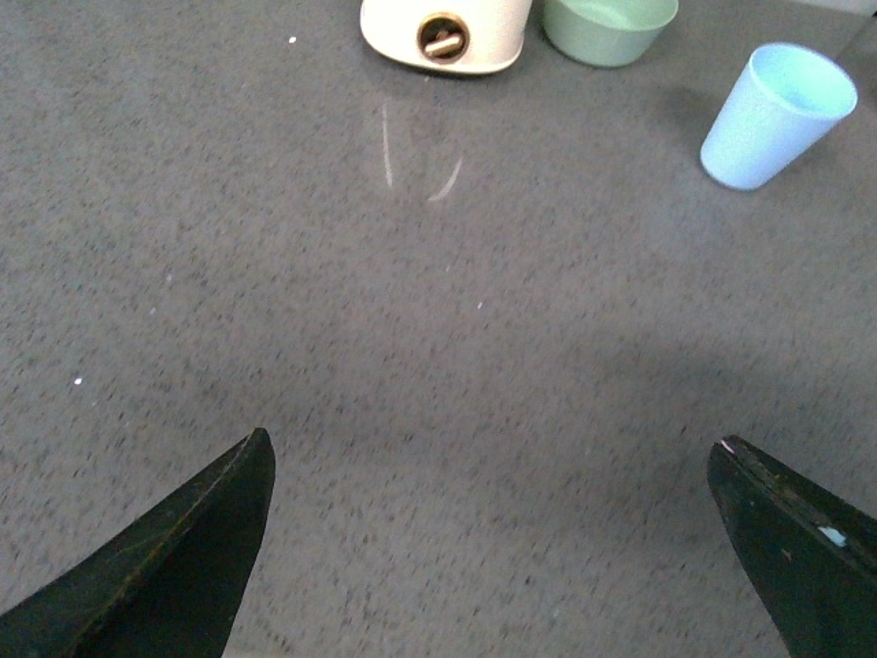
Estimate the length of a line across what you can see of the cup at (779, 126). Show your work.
Real size ≈ 7.0 cm
Edge pixels: (739, 77), (802, 153)
Apparent size = √((802 - 739)² + (153 - 77)²) = 99 px
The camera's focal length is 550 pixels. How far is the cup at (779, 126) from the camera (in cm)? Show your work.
Distance from the camera = focal length × real size / apparent size = 550 × 7.0 / 99 = 38.9 cm
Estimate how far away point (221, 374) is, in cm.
29.8
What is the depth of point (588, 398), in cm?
32.3
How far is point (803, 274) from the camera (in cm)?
40.0
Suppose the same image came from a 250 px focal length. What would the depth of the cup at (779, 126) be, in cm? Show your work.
Distance from the camera = focal length × real size / apparent size = 250 × 7.0 / 99 = 17.7 cm
